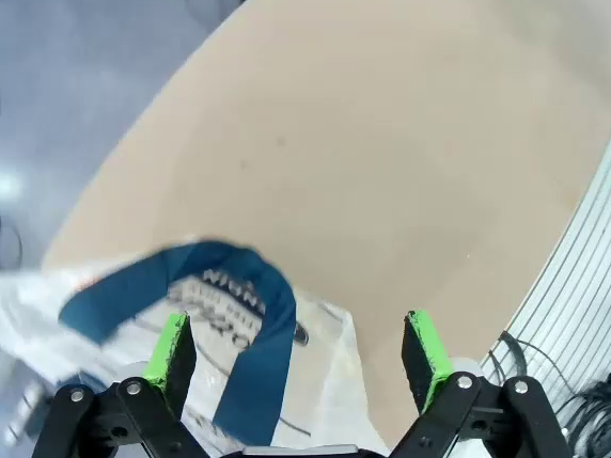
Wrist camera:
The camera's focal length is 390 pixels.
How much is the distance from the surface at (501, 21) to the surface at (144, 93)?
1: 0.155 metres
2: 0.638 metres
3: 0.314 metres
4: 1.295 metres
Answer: 4
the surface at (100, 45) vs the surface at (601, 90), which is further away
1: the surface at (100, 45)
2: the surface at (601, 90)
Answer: 1
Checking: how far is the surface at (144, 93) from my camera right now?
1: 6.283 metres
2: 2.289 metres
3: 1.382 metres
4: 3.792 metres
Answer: 3
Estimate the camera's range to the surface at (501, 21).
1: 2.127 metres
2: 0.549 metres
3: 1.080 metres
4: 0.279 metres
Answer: 2
